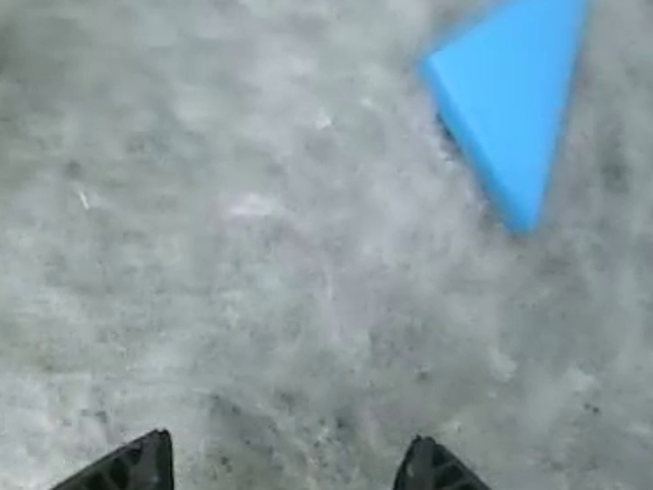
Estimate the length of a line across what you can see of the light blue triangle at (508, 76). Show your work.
Actual size ≈ 2.5 cm
Edges: (426, 57), (571, 91)
Size in pixels = √((571 - 426)² + (91 - 57)²) = 149 px
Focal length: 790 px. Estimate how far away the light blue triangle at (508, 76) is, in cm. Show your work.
Distance from the camera = focal length × actual size / size in pixels = 790 × 2.5 / 149 = 13.3 cm
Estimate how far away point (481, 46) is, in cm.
13.0
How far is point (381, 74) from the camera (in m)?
0.137
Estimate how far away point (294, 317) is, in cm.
14.0
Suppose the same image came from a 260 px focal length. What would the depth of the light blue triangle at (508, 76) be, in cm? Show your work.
Distance from the camera = focal length × actual size / size in pixels = 260 × 2.5 / 149 = 4.4 cm
